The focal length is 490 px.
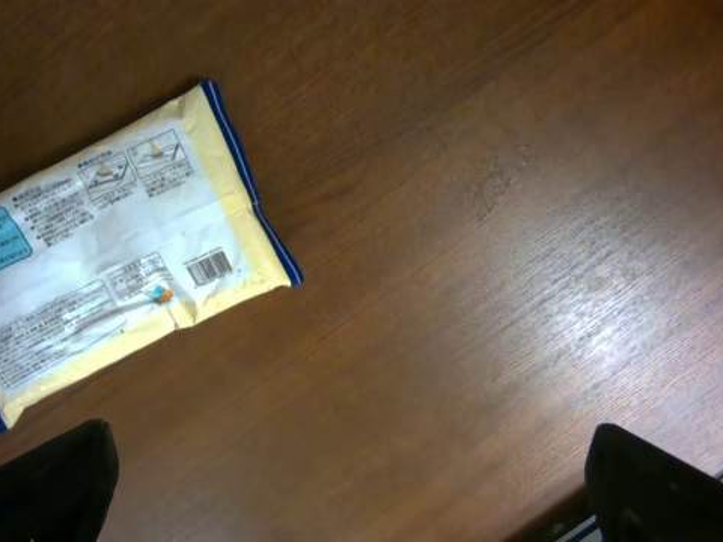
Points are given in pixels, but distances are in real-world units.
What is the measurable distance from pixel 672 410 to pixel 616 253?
14.3 cm

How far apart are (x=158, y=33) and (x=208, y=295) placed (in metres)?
0.167

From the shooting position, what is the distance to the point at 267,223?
1.031 feet

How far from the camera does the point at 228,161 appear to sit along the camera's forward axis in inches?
11.68

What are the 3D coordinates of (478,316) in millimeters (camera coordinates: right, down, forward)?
(86, 34, 362)

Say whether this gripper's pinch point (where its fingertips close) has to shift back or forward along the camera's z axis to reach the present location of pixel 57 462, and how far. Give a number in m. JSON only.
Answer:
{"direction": "back", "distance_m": 0.019}

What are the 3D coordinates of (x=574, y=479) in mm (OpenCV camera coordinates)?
(173, 170, 400)

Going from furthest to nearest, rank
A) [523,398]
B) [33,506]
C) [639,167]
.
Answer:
[523,398]
[639,167]
[33,506]

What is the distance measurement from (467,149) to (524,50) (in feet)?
0.243

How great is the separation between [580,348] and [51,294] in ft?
1.212

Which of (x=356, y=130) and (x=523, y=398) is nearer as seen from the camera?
(x=356, y=130)

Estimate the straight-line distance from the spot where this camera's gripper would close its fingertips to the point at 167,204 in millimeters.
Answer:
241

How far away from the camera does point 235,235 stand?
30.1 cm

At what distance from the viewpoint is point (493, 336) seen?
366mm

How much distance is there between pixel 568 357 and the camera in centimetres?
37.6

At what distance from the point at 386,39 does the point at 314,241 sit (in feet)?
0.459

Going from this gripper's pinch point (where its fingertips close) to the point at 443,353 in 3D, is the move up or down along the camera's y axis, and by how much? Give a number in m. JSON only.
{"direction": "down", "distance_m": 0.026}

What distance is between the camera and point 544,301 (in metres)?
0.364

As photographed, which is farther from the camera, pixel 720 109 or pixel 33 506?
pixel 720 109

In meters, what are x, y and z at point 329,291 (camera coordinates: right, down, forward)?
(-0.023, 0.014, 0.346)

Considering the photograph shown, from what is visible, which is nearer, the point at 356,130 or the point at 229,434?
the point at 356,130

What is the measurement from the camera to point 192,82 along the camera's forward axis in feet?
1.009

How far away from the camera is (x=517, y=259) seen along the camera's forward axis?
355mm

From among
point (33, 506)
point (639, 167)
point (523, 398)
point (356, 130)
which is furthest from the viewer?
point (523, 398)

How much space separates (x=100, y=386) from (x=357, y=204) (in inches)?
8.84

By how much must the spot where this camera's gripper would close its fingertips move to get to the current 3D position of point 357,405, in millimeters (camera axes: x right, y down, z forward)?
(0, 67, 272)

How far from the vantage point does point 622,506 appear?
85 millimetres
